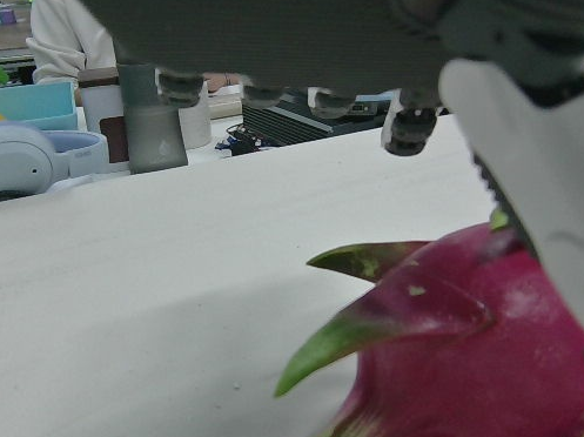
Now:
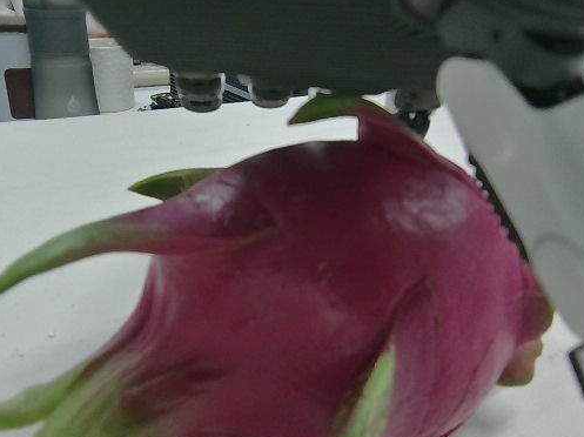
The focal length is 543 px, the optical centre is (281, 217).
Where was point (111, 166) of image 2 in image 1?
[230, 216]
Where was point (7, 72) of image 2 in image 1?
[102, 121]
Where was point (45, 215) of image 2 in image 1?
[190, 271]
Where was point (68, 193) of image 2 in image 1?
[203, 247]
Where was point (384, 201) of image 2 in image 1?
out of view
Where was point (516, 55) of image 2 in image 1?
on the gripper
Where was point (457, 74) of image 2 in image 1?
on the gripper
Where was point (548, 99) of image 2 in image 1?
on the gripper
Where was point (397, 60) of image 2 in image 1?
on the gripper
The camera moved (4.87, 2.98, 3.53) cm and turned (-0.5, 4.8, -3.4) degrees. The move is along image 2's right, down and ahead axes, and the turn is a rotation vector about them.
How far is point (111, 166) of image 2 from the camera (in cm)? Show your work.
In image 1: (230, 216)
Lens distortion: small
With the camera's turn undone = (230, 216) rotated by (0.5, -4.8, 3.4) degrees = (184, 207)
Shift in x = 184 - 111 = 73 px
Pixels from centre = 184 - 281 = -97 px
Depth = (focal length * move right - pixels from centre * move ahead) / shift = (543 * 4.87 - (-97) * 3.53) / 73 = (2644.41 - (-342.41)) / 73 = 2986.82 / 73 = 40.9 cm
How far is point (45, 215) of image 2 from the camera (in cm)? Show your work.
In image 1: (190, 271)
Lens distortion: small
With the camera's turn undone = (190, 271) rotated by (0.5, -4.8, 3.4) degrees = (140, 260)
Shift in x = 140 - 45 = 95 px
Pixels from centre = 140 - 281 = -141 px
Depth = (focal length * move right - pixels from centre * move ahead) / shift = (543 * 4.87 - (-141) * 3.53) / 95 = (2644.41 - (-497.73)) / 95 = 3142.14 / 95 = 33.1 cm
